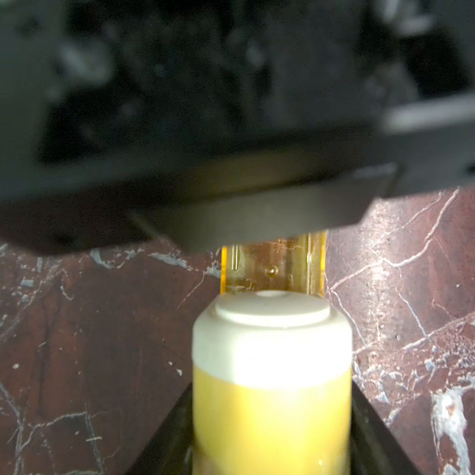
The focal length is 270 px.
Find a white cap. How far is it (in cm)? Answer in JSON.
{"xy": [272, 338], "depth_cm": 6.4}
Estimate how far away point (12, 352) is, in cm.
15.2
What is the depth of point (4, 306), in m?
0.152
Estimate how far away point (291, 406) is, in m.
0.060
